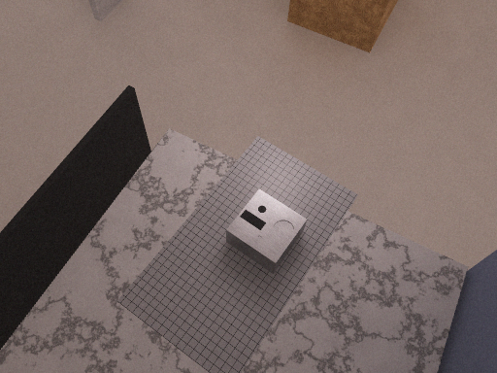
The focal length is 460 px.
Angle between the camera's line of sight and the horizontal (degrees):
61
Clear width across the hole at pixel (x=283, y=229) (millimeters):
51
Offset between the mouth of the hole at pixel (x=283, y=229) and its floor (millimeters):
4
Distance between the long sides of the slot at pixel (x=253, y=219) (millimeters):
25
